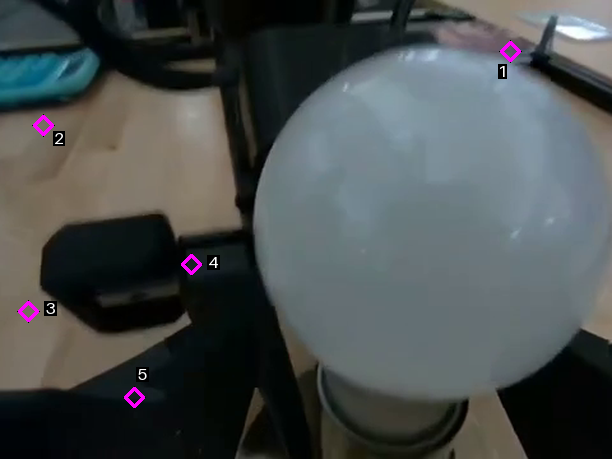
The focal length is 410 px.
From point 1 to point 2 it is 20.6 in.
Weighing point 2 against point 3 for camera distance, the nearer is point 3.
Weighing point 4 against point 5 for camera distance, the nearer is point 5.
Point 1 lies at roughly 19.1 in from the camera.
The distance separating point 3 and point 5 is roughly 9.1 in.
